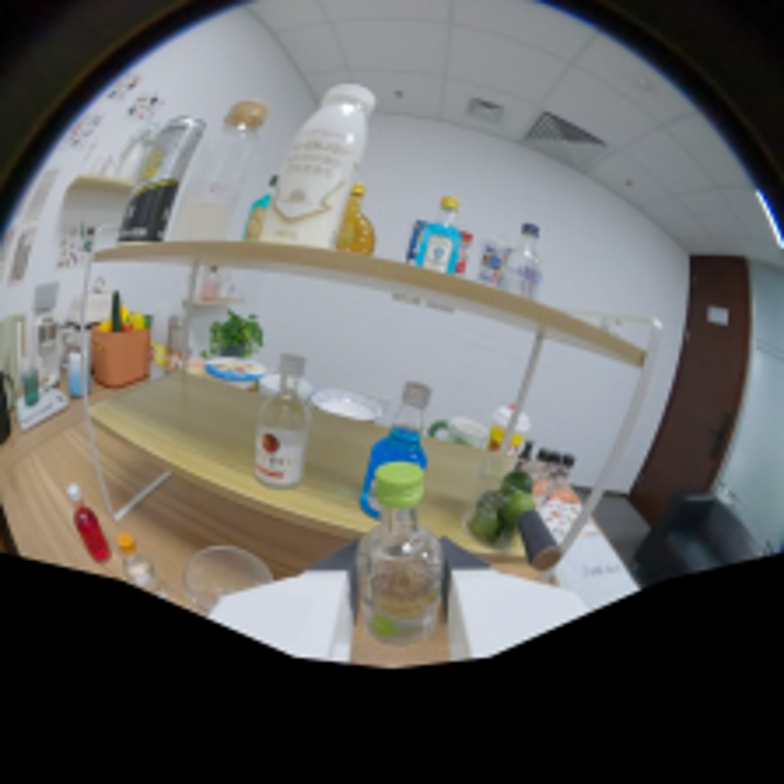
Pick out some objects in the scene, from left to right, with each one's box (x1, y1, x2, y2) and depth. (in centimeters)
1. clear glass bowl: [182, 546, 273, 616]; 16.5 cm
2. green potted plant: [210, 308, 262, 357]; 131.8 cm
3. clear glass liquor bottle: [256, 354, 312, 486]; 20.1 cm
4. white bottle: [262, 84, 374, 248]; 14.5 cm
5. glass bottle with cork: [336, 182, 374, 256]; 26.3 cm
6. glass bottle with cork: [360, 382, 430, 518]; 20.0 cm
7. glass bottle with cork: [416, 196, 462, 273]; 25.3 cm

